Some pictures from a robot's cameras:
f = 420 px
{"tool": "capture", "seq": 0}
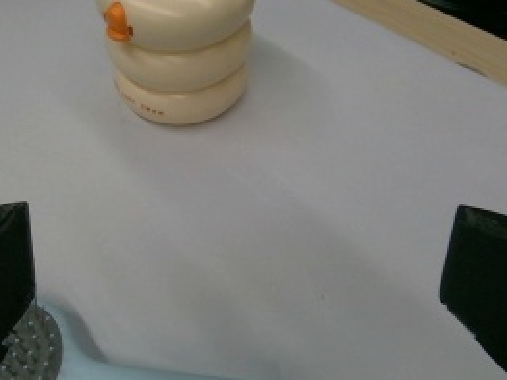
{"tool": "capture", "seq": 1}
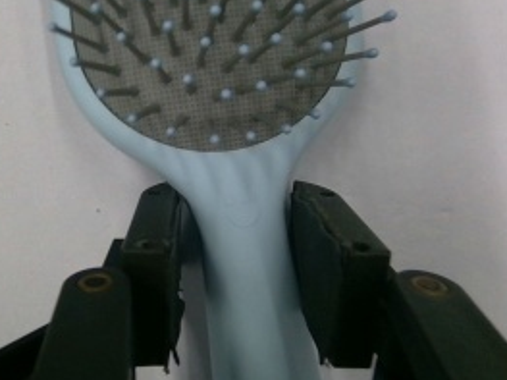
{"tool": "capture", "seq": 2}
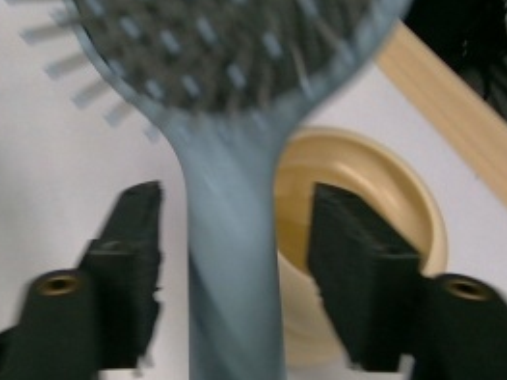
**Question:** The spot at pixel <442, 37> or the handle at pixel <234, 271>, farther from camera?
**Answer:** the spot at pixel <442, 37>

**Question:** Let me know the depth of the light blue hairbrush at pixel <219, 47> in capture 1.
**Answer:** around 0.077 m

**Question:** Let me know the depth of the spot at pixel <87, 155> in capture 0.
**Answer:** around 0.284 m

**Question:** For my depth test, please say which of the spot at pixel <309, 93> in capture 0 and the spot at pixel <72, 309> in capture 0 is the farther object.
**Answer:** the spot at pixel <309, 93> in capture 0

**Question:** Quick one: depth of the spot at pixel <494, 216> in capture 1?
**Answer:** around 0.117 m

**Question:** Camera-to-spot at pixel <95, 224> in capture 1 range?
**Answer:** around 0.105 m

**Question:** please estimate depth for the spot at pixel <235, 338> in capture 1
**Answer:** around 0.082 m

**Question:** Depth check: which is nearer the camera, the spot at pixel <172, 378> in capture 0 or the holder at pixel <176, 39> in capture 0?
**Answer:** the spot at pixel <172, 378> in capture 0

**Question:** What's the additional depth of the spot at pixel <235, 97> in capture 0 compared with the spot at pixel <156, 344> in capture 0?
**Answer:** around 0.091 m

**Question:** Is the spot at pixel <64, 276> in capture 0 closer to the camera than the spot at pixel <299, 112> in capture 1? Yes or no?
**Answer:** no

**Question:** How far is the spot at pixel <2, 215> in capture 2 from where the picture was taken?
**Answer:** around 0.250 m

